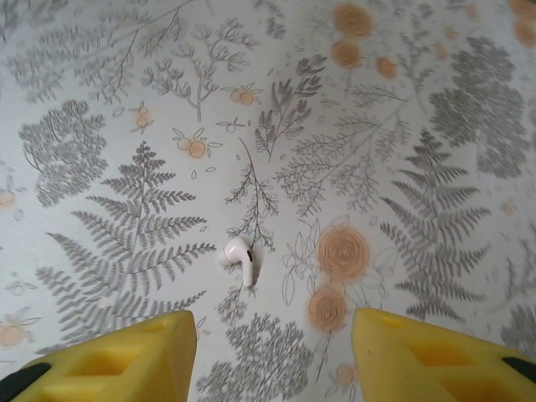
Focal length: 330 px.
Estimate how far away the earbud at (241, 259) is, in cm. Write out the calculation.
Physical size: about 2.4 cm
Edge pixels: (226, 246), (252, 270)
Size in the image = sqrt((252 - 226)^2 + (270 - 246)^2) = 35 px
Depth = focal length * physical size / size in the image = 330 * 2.4 / 35 = 22.6 cm
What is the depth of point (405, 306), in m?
0.236
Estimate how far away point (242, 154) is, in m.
0.242
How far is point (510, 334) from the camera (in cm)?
24.8
